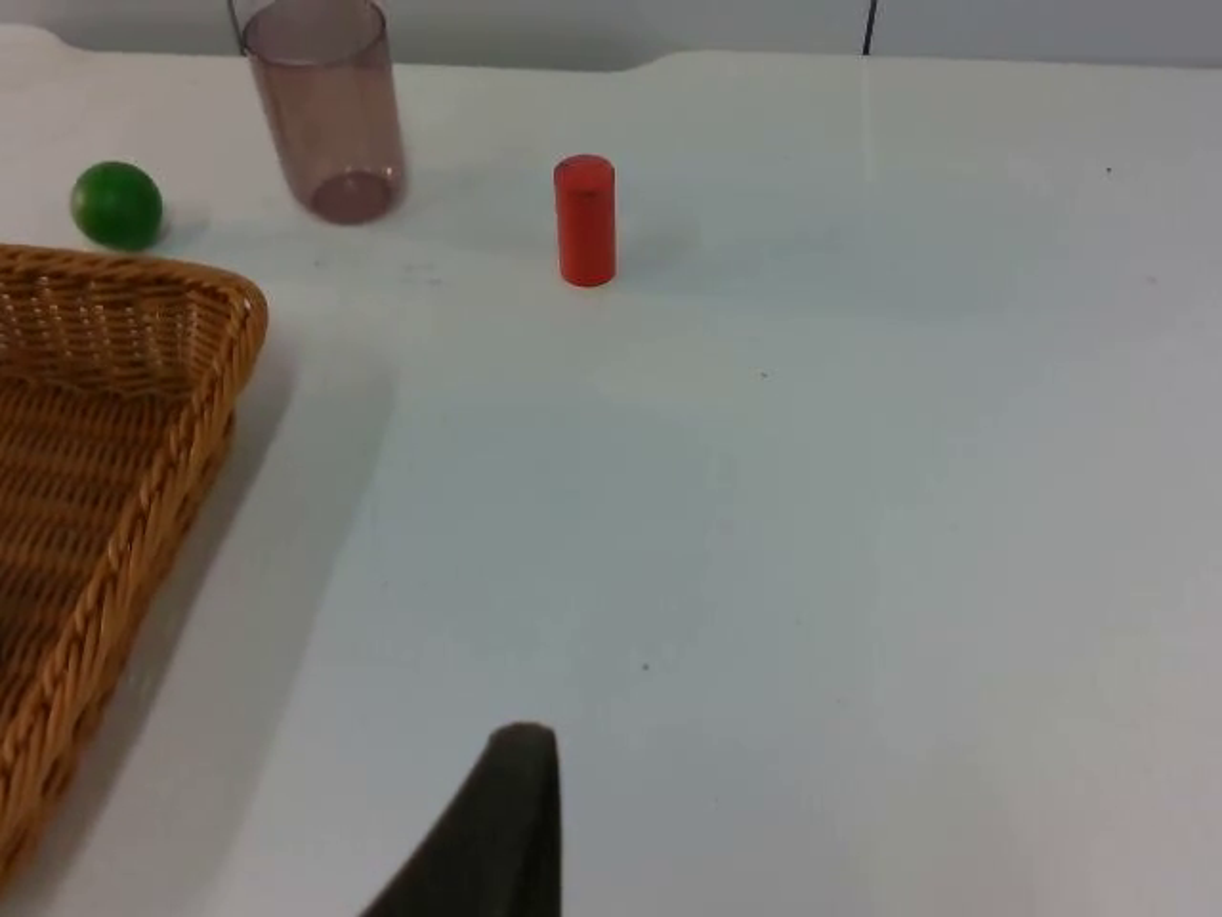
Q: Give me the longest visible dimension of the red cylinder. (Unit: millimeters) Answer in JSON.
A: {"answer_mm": 64}
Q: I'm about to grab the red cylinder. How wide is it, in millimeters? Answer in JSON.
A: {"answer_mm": 27}
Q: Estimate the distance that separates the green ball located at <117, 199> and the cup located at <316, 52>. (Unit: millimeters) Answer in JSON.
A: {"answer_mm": 126}
